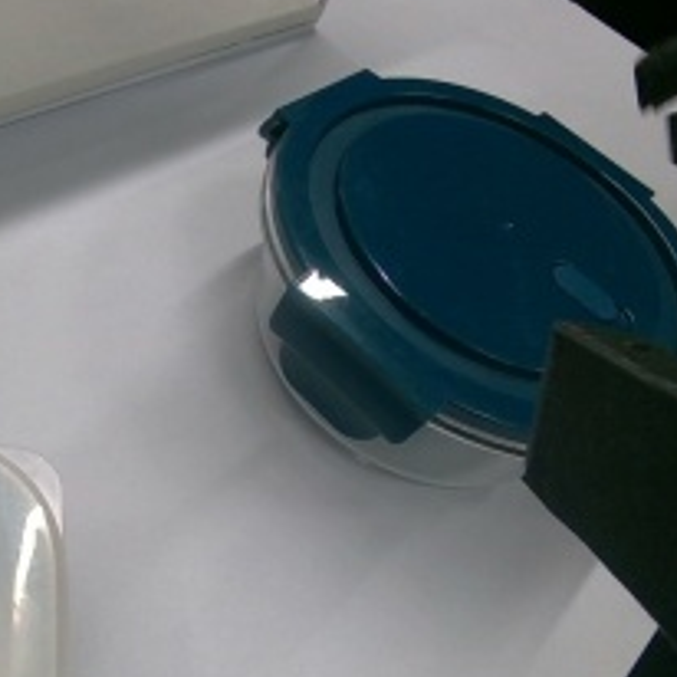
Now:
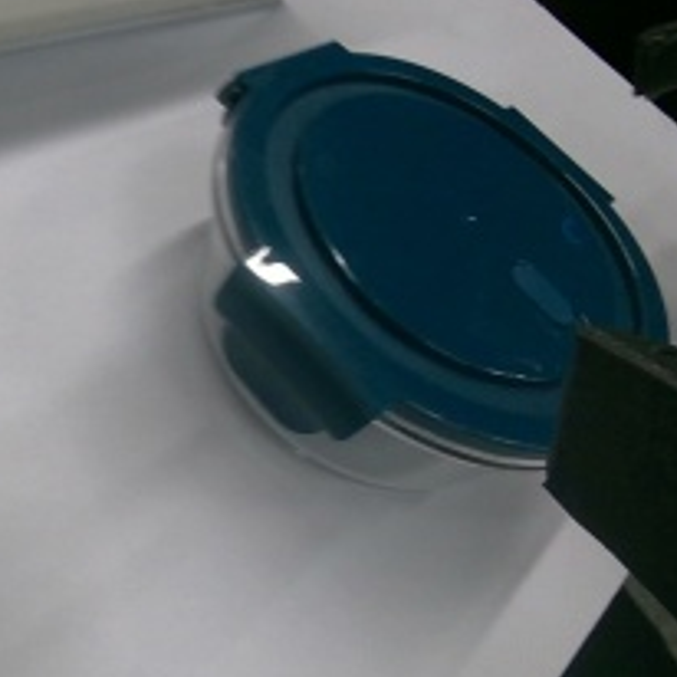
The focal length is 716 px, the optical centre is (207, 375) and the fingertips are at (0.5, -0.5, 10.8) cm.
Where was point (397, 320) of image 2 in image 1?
[441, 327]
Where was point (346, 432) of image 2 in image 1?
[401, 435]
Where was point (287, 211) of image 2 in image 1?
[331, 233]
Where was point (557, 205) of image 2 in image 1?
[595, 205]
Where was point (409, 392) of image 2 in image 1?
[458, 394]
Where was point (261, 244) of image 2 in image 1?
[309, 267]
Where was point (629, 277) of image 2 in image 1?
[674, 270]
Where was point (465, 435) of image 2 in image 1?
[515, 432]
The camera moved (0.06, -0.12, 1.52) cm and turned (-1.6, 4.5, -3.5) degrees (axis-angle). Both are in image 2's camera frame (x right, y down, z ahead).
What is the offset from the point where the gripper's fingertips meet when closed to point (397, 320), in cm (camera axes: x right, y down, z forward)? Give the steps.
In image 1: (441, 327)
Lens distortion: small
Without the rotation = (441, 327) rotated by (1.6, -4.5, 3.5) degrees = (384, 321)
Shift in x = 384 - 397 = -13 px
Pixels from centre = 384 - 207 = 177 px
Depth = (focal length * move right - pixels from centre * move ahead) / shift = (716 * 0.06 - 177 * 1.52) / (-13) = (42.96 - 269.04) / (-13) = -226.08 / (-13) = 17.4 cm
Right of the camera = (x - centre x) * depth / focal length = (397 - 207) * 17.4 / 716 = 4.6 cm
Down from the camera = (y - centre y) * depth / focal length = (320 - 375) * 17.4 / 716 = -1.3 cm
From the fingertips = (right, down, depth) - fingertips = (4.6, -1.3, 17.4) - (0.5, -0.5, 10.8) = (4.1, -0.8, 6.6) cm
Would closing now pinch that exact spot? no
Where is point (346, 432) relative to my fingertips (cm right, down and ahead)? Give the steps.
In image 1: (401, 435)
Lens distortion: small
Without the rotation = (401, 435) rotated by (1.6, -4.5, 3.5) degrees = (338, 424)
Shift in x = 338 - 346 = -8 px, too small to triangulate
Depth by eye ~ 16.8 cm
Right of the camera = (x - centre x) * depth / focal length = (346 - 207) * 16.8 / 716 = 3.3 cm
Down from the camera = (y - centre y) * depth / focal length = (432 - 375) * 16.8 / 716 = 1.3 cm
From the fingertips = (right, down, depth) - fingertips = (3.3, 1.3, 16.8) - (0.5, -0.5, 10.8) = (2.8, 1.8, 6.0) cm
Would closing now pinch that exact spot? no
